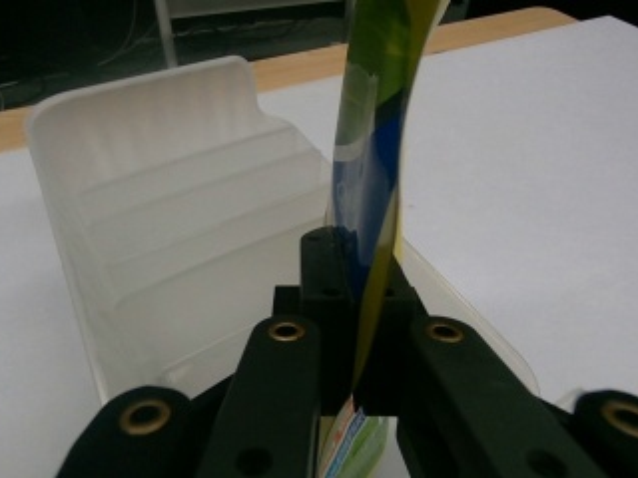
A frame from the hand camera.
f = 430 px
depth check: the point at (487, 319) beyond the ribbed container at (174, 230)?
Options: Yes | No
Yes
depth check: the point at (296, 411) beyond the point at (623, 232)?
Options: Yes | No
No
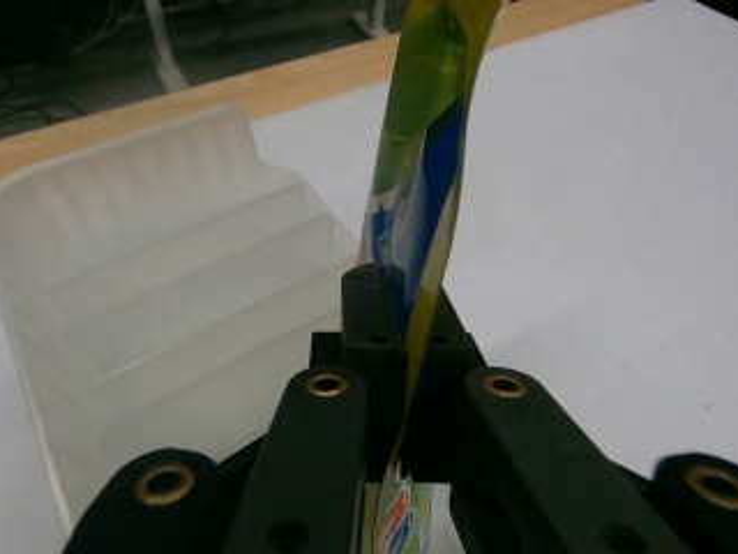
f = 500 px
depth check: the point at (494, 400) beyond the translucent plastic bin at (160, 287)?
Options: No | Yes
No
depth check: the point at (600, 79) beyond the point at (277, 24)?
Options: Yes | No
No
